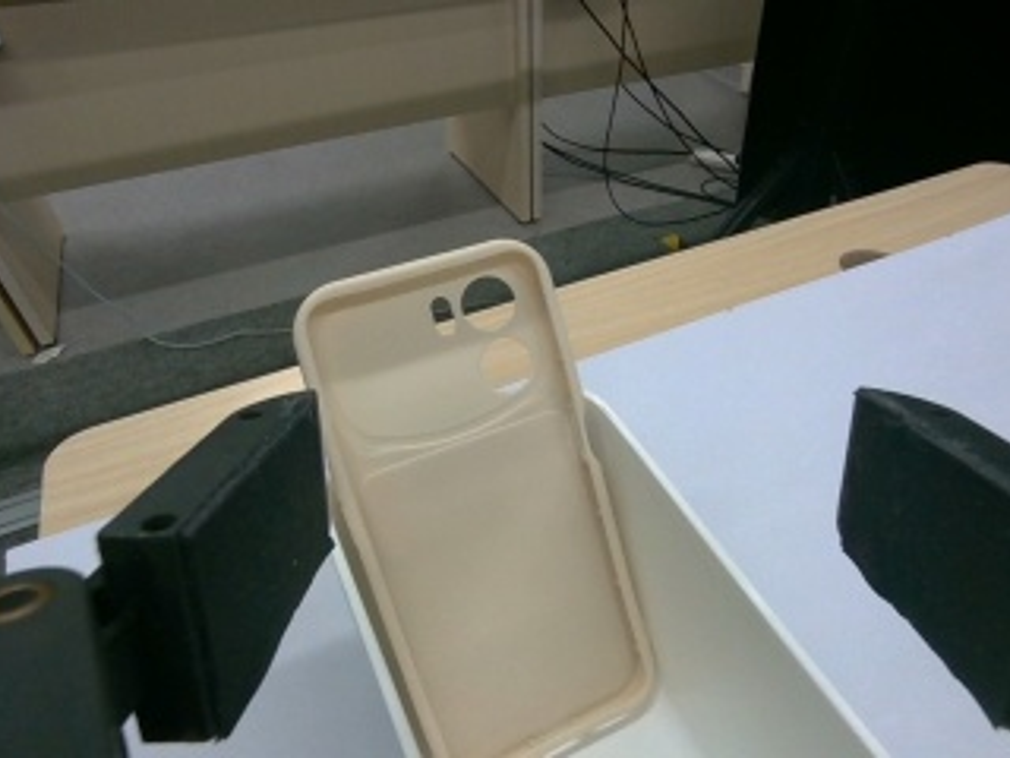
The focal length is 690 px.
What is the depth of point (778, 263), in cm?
51.1
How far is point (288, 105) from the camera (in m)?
1.464
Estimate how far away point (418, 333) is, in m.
0.218
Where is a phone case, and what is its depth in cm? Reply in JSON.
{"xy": [478, 529], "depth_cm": 22.6}
